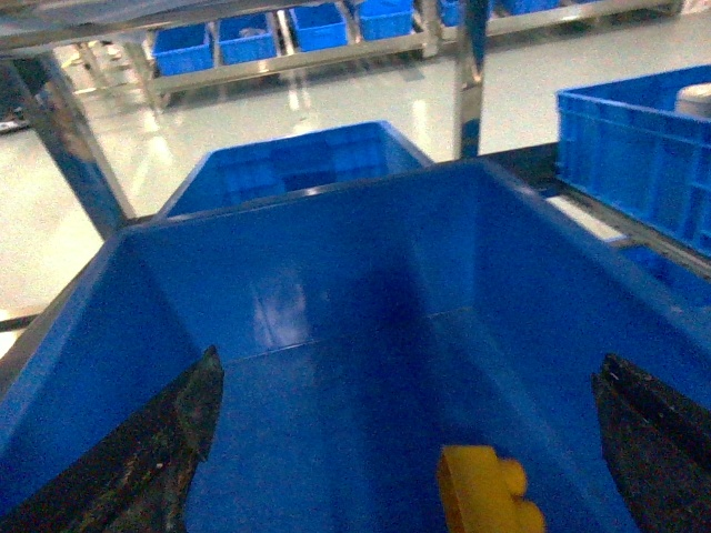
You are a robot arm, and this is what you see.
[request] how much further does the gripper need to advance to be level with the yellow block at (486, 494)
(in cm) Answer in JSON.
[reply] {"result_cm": 9.1}
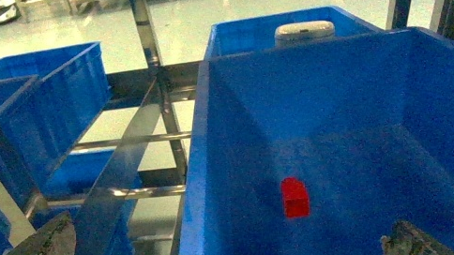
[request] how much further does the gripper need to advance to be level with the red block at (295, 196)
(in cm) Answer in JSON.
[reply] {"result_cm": 32.3}
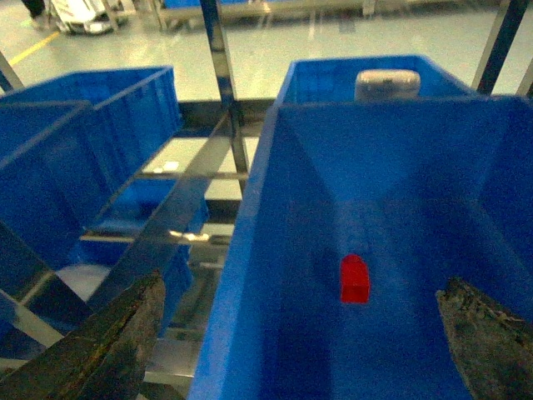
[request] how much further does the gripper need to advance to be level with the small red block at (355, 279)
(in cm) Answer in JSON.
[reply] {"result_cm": 22.3}
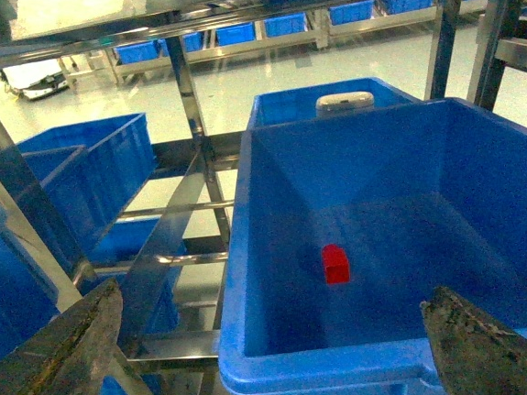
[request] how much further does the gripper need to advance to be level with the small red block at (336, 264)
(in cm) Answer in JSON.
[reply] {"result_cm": 32.0}
